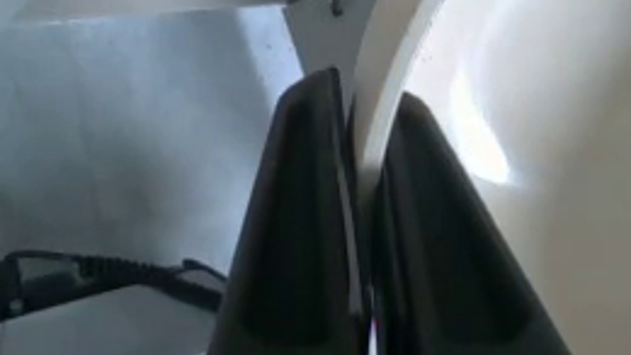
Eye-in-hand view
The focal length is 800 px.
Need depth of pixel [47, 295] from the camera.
About 0.734 meters from the camera.
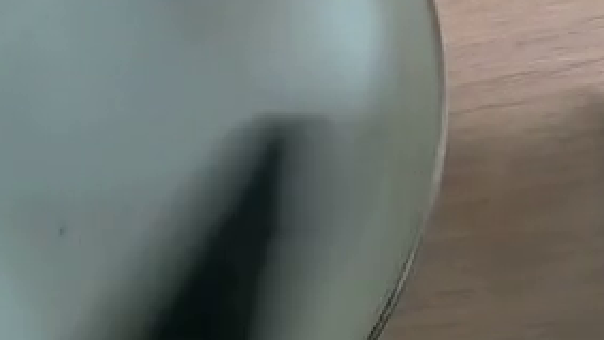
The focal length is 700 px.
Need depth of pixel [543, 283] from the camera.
About 0.132 meters from the camera.
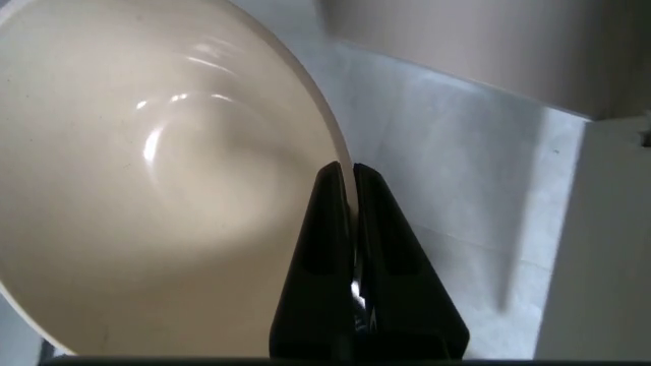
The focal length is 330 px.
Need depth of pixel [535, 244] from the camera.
About 0.625 meters from the camera.
